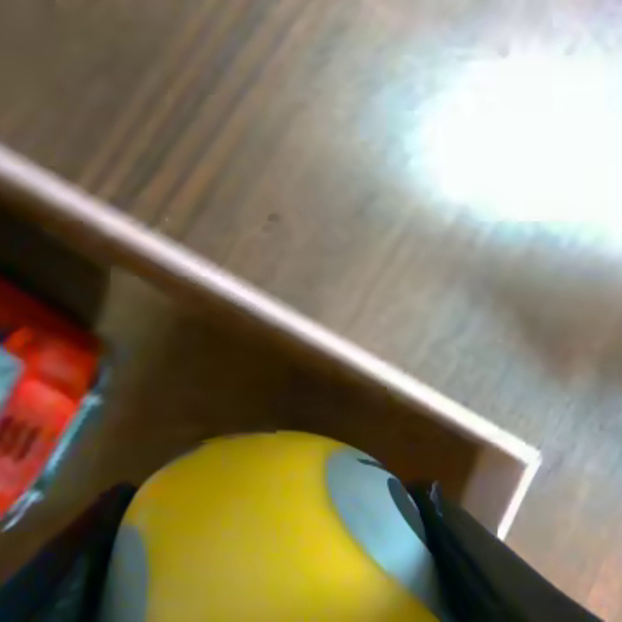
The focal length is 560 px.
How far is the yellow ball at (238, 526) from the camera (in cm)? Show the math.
Physical size ≈ 4.2 cm
Opposite edges: (121, 526), (422, 526)
Apparent size = 422 - 121 = 301 px
Depth = focal length × physical size / apparent size = 560 × 4.2 / 301 = 7.8 cm
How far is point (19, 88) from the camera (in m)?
0.166
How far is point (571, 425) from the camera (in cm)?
23.5
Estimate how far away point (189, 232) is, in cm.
18.4
